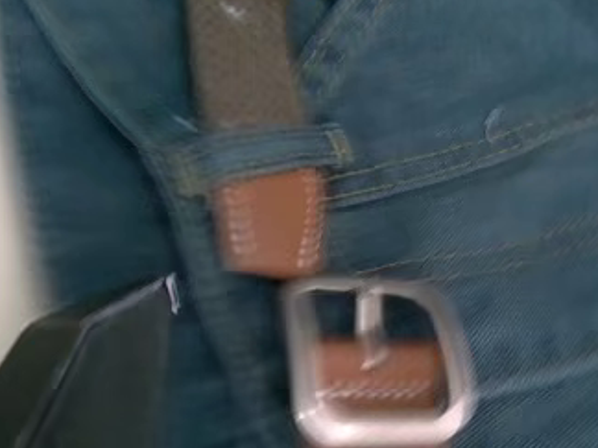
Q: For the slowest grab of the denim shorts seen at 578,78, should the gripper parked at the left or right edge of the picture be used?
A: Left
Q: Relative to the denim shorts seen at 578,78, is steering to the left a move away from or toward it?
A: Away from
